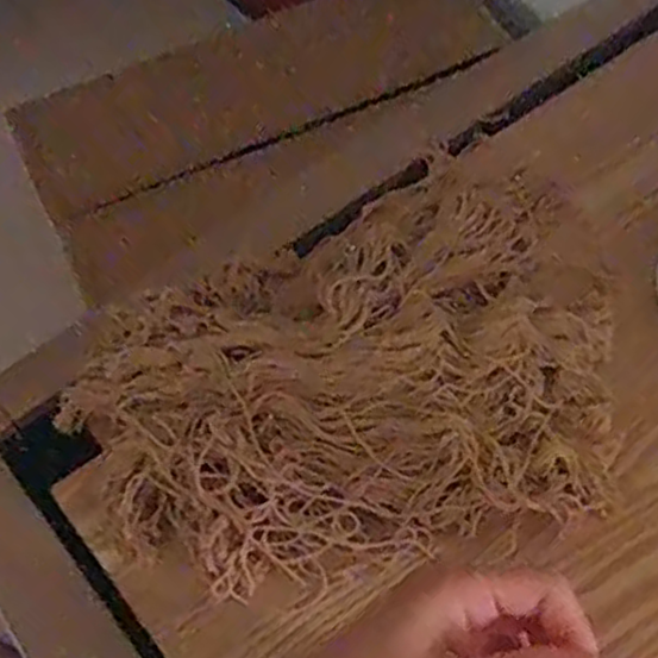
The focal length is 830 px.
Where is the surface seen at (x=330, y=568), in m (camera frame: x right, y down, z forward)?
(0.001, 0.142, 0.476)

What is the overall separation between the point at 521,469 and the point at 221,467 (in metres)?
0.174

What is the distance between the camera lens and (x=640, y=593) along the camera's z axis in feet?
1.495

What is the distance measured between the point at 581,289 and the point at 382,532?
0.218m

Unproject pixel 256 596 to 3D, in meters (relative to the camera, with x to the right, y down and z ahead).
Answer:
(-0.042, 0.158, 0.474)

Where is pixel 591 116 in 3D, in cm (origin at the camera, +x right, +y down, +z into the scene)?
(20.6, -16.1, 66.3)

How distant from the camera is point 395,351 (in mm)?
490

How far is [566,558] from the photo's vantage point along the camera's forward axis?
18.42 inches

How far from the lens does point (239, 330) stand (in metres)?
0.504

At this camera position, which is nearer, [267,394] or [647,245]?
[267,394]

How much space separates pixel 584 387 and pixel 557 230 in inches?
5.17

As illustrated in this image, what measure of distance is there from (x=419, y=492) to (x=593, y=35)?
493 millimetres

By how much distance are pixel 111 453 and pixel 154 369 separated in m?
0.059

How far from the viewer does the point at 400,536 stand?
474mm

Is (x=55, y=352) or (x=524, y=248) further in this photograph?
(x=55, y=352)

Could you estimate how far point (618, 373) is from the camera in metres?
0.530

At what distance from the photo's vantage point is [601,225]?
602 millimetres

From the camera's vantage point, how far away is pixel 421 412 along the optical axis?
47.4 cm

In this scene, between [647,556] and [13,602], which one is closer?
[647,556]

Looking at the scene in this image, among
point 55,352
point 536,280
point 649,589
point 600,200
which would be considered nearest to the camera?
point 649,589

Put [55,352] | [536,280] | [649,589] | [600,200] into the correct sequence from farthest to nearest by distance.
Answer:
[55,352], [600,200], [536,280], [649,589]

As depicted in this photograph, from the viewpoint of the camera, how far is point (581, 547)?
18.57 inches

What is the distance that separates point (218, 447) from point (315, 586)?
10.0cm
